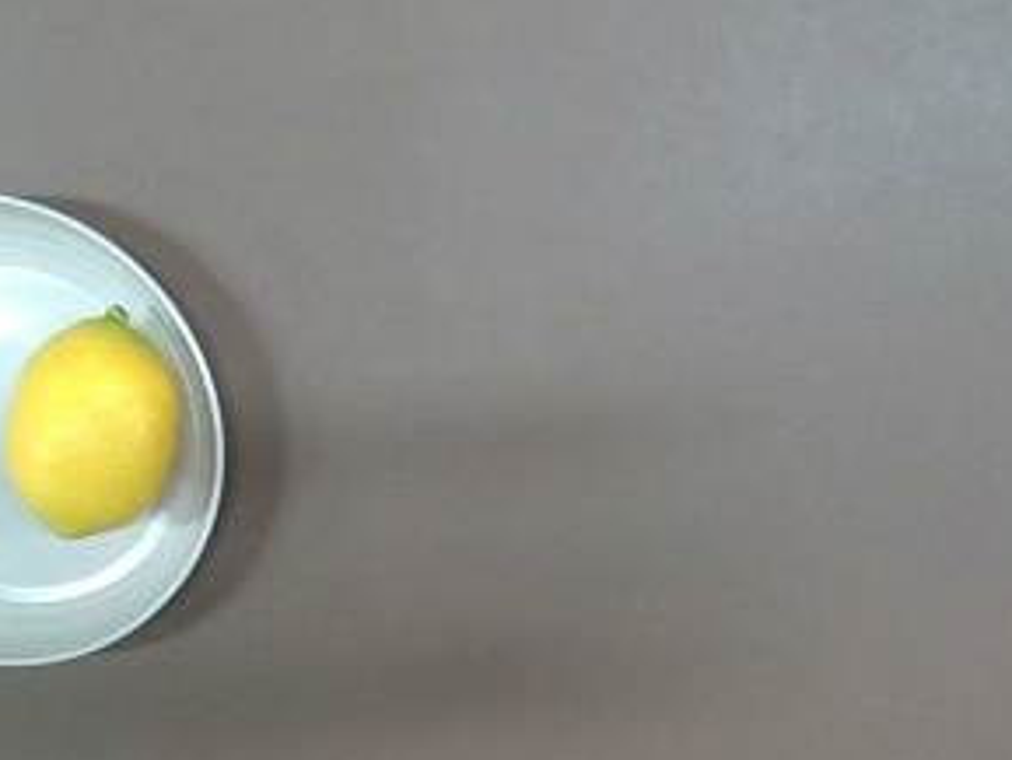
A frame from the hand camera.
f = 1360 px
Operator: Width across the lemon near (92, 422), please.
A. 2.2 cm
B. 12.8 cm
C. 3.9 cm
D. 7.1 cm
Robot: D. 7.1 cm
Operator: From where this photo was taken, how far away is the lemon near (92, 422)?
A. 202.3 cm
B. 81.6 cm
C. 128.4 cm
D. 51.8 cm
Robot: D. 51.8 cm
